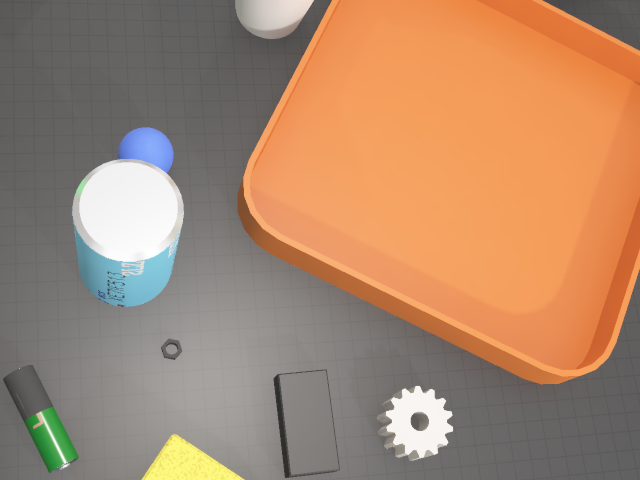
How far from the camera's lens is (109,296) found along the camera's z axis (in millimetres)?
641

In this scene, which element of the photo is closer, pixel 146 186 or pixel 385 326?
pixel 146 186

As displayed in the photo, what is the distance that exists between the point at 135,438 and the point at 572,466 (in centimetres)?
32.2

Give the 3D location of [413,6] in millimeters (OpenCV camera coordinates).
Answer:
(79, -197, 793)

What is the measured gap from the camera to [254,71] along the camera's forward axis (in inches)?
29.39

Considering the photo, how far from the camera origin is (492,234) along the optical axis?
743 millimetres

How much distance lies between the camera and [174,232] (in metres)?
0.57

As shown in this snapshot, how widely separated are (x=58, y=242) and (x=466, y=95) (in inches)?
13.70

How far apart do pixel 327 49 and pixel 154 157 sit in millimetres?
184

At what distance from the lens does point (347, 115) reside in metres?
0.75

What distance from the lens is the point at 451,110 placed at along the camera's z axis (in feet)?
2.53

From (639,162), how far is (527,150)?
0.332ft

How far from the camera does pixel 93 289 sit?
0.65 meters

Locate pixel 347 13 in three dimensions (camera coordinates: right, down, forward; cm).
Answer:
(2.3, -18.8, 77.7)

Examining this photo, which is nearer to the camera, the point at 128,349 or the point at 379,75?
the point at 128,349

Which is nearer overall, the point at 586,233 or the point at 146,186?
the point at 146,186

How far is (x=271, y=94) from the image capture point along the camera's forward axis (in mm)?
743
